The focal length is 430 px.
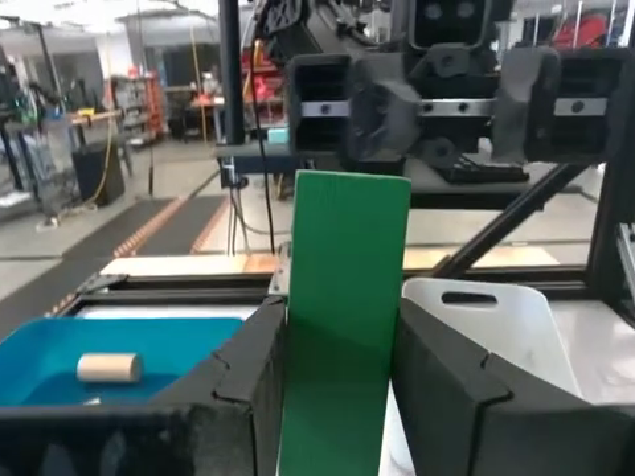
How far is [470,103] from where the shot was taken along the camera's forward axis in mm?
248

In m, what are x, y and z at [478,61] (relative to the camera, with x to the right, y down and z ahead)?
(0.093, -0.103, 0.252)

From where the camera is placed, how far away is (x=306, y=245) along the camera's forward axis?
0.099 meters

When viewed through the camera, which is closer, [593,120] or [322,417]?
[322,417]

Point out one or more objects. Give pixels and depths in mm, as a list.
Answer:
- dark green block [343,304]: 101 mm

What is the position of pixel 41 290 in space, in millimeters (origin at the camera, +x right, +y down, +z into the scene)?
(-1662, 315, 2484)

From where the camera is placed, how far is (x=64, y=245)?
314.2cm

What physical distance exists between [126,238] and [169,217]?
40.9 cm

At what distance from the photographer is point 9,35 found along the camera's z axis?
13.367 feet

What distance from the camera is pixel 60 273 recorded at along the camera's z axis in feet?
8.830

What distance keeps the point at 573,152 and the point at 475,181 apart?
2.231ft

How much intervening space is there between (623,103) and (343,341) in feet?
0.746

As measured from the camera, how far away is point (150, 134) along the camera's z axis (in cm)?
491.6

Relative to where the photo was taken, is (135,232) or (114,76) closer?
(135,232)

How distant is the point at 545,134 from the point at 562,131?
0.059 feet

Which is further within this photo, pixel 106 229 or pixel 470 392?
pixel 106 229

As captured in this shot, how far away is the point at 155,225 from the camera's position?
333.6cm

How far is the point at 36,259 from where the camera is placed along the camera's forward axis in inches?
115.46
